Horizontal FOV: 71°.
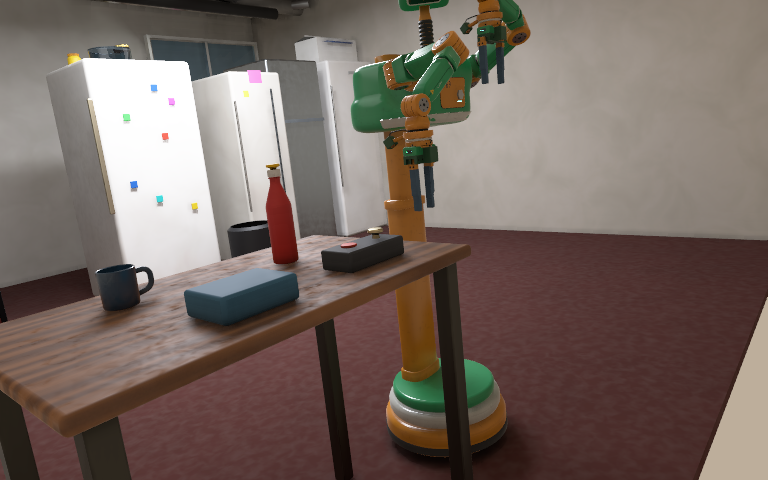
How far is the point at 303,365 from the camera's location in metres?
2.601

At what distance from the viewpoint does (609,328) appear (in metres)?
2.659

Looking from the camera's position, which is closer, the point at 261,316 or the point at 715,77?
the point at 261,316

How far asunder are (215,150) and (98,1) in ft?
7.622

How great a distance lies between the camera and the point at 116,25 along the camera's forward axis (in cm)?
575.8

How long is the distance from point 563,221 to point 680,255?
123.5cm

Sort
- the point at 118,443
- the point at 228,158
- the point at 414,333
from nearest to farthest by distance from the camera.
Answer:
the point at 118,443, the point at 414,333, the point at 228,158

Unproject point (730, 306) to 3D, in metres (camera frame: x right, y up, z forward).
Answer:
(1.788, -0.343, 2.776)

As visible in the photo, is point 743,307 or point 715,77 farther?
point 715,77

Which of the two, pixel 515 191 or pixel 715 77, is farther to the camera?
pixel 515 191

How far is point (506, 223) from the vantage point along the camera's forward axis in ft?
17.336

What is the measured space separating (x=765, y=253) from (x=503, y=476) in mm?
3041

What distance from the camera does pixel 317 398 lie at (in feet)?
7.396

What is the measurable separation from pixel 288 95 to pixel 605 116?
281.4cm

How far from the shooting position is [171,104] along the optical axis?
4.029 meters

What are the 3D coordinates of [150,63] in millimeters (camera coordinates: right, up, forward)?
(-1696, 1282, 3909)

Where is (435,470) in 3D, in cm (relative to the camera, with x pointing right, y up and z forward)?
(16.3, -72.8, 169.9)

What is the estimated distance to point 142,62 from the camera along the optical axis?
152.21 inches

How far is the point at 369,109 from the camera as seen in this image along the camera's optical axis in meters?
1.646

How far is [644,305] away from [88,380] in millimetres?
2855

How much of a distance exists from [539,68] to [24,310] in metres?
4.676

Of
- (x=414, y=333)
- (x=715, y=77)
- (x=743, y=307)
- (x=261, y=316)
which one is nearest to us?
(x=261, y=316)

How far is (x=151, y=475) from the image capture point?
1832mm
